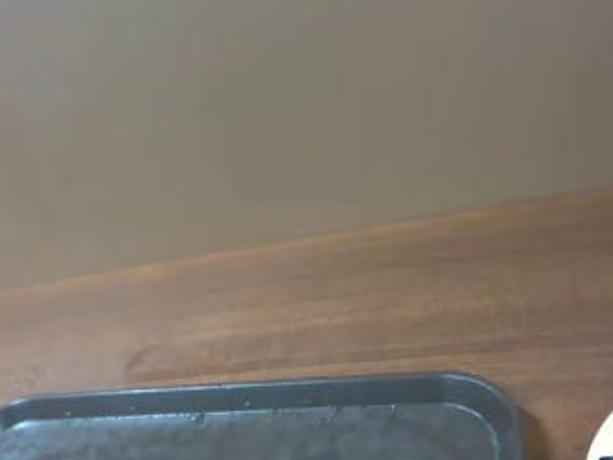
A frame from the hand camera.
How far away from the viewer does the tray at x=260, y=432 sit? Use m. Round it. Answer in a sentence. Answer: The depth of the tray at x=260, y=432 is 0.38 metres.
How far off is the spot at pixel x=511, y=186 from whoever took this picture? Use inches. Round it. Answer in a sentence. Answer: The spot at pixel x=511, y=186 is at a depth of 23 inches.
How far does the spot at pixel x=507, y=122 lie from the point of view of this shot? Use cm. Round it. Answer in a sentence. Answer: The camera is separated from the spot at pixel x=507, y=122 by 56 centimetres.
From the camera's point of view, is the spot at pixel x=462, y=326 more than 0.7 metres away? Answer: Nope
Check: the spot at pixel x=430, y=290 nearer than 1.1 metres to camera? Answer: Yep
